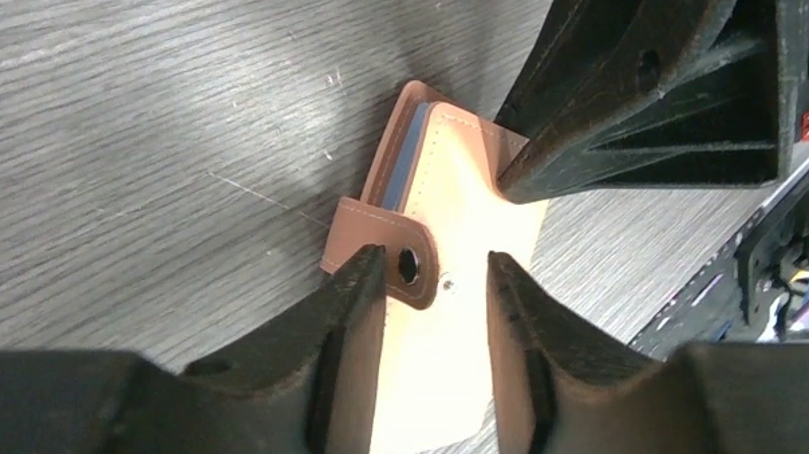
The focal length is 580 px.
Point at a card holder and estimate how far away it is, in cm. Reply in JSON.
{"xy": [457, 221], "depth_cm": 17.6}
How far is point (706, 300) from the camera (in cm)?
37.3
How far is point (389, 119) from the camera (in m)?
0.184
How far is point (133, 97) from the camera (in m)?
0.136
